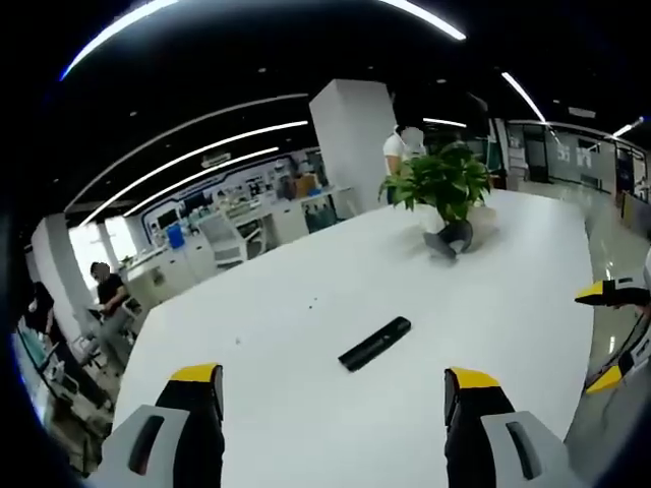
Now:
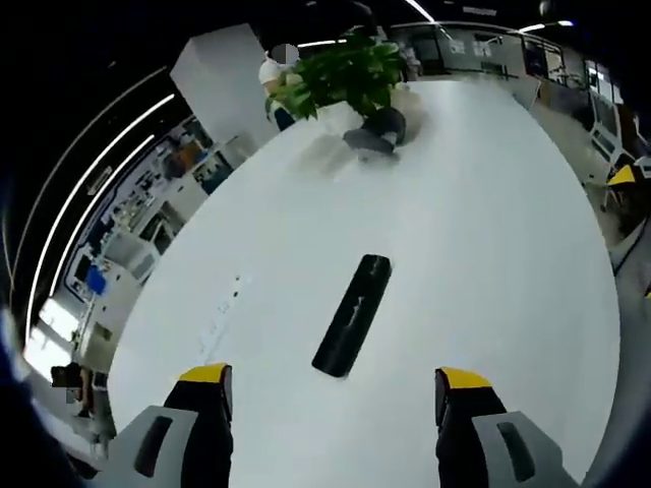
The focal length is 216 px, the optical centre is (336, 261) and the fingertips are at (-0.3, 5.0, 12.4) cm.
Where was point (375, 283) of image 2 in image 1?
[398, 332]
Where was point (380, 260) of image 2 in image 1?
[407, 322]
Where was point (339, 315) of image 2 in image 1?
[368, 340]
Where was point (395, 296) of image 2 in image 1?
[406, 345]
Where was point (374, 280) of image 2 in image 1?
[398, 330]
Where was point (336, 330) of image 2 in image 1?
[362, 346]
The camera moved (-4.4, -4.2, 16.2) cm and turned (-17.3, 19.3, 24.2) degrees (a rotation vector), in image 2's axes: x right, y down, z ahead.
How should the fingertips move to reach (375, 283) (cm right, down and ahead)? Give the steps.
In image 1: (398, 332)
Lens distortion: too large to triangulate
Depth by eye ~ 25.0 cm
Right of the camera = (x - centre x) * depth / focal length = (375 - 336) * 25.0 / 216 = 4.5 cm
Down from the camera = (y - centre y) * depth / focal length = (283 - 261) * 25.0 / 216 = 2.5 cm
From the fingertips = (right, down, depth) - fingertips = (4.5, 2.5, 25.0) - (-0.3, 5.0, 12.4) = (4.8, -2.5, 12.6) cm
Between the fingers? no
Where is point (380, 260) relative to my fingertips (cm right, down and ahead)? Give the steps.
In image 1: (407, 322)
Lens distortion: too large to triangulate
Depth by eye ~ 26.0 cm
Right of the camera ~ 5.4 cm
Down from the camera ~ 0.0 cm
From the fingertips = (right, down, depth) - fingertips = (5.4, 0.0, 26.0) - (-0.3, 5.0, 12.4) = (5.7, -5.0, 13.6) cm
Between the fingers? no
